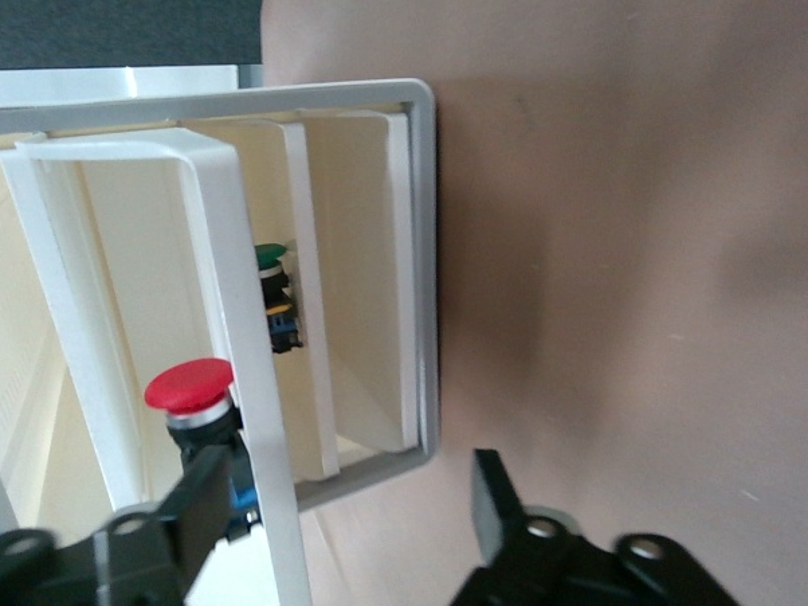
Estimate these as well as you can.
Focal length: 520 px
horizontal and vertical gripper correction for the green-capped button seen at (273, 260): Left 2.7 in, up 2.5 in.
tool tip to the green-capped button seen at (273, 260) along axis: 8.6 in.
